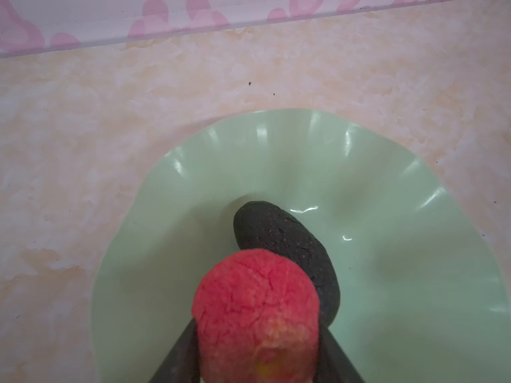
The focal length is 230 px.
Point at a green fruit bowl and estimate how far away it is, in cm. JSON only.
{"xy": [422, 329], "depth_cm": 14.9}
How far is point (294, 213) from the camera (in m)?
0.195
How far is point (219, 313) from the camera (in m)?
0.079
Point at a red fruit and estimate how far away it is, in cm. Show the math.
Pixel: (255, 309)
Edge pixels: (197, 326), (318, 326)
Apparent size = 318 - 197 = 121 px
True size: about 4.3 cm
Distance from the camera = focal length * true size / apparent size = 230 * 4.3 / 121 = 8.2 cm
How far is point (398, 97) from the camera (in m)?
0.274
